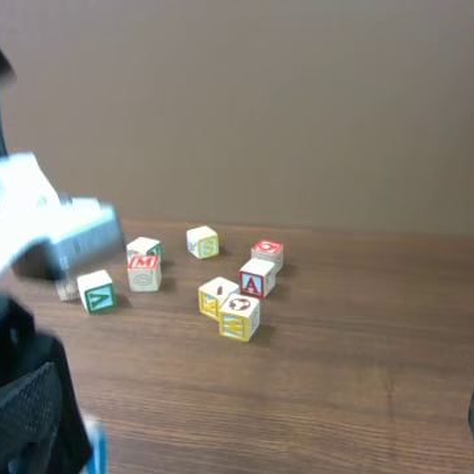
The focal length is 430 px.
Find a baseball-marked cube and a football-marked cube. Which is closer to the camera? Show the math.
Baseball-marked cube: at (145, 263), depth ≈ 47.6 cm
Football-marked cube: at (219, 289), depth ≈ 42.9 cm
Comparison: 42.9 < 47.6
Closer: football-marked cube
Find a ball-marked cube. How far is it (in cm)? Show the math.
Pixel: (257, 271)
Edge pixels: (240, 277), (274, 277)
Size in the image = 274 − 240 = 34 px
True size ≈ 3.8 cm
Depth = focal length × true size ÷ size in the image = 430 × 3.8 ÷ 34 = 48.1 cm
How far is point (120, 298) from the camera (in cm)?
46.6
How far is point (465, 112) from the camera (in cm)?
54.7
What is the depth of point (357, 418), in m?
0.320
